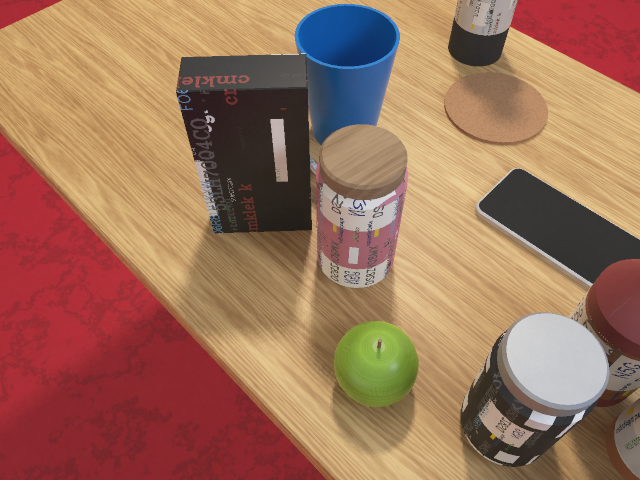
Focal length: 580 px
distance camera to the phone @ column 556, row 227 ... 50.5 cm.
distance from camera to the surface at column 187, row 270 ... 49.2 cm.
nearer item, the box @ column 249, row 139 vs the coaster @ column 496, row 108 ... The box.
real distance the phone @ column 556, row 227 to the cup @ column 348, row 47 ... 25.1 cm.
